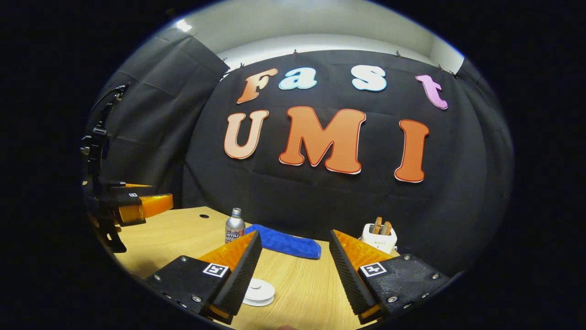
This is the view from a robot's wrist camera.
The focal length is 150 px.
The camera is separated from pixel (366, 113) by 536 millimetres.
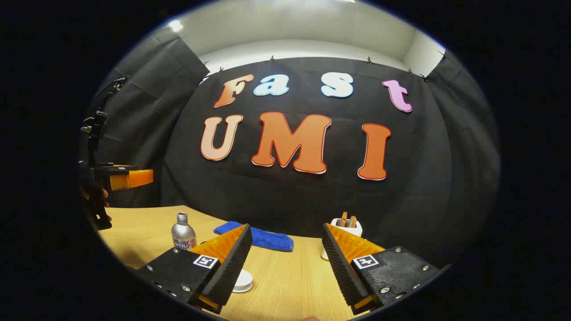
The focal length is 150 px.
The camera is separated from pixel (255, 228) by 642 millimetres.
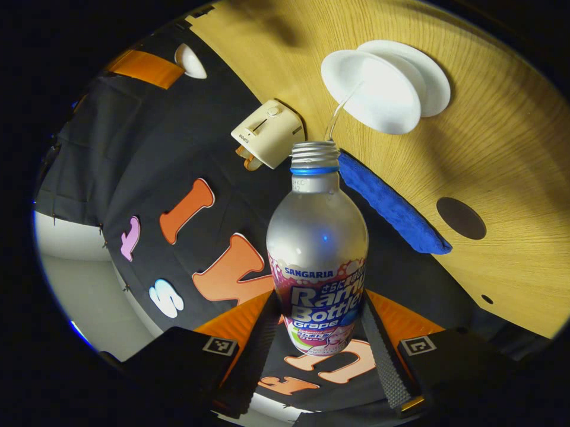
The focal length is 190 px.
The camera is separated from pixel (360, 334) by 438 millimetres.
